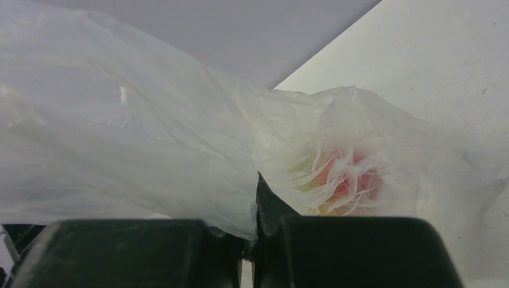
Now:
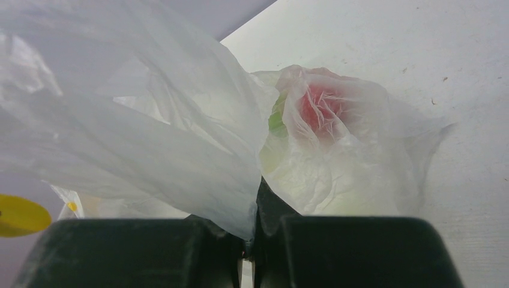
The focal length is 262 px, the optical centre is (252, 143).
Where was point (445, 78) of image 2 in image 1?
out of view
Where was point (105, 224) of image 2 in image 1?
on the gripper
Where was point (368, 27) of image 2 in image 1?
[436, 51]
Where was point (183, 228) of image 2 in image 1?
on the gripper
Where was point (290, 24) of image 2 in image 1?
[351, 57]
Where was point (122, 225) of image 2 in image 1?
on the gripper
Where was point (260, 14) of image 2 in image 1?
[321, 52]
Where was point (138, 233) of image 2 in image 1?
on the gripper
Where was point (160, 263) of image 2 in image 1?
on the gripper
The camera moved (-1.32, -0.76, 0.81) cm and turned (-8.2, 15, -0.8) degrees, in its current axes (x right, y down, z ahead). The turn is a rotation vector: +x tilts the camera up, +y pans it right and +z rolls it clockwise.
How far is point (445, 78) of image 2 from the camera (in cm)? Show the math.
Same point in image 1: out of view, so can't triangulate
Estimated depth ≈ 27.5 cm
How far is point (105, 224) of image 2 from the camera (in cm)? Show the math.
Same point in image 1: it moves with the camera, so can't triangulate
Estimated depth ≈ 3.3 cm
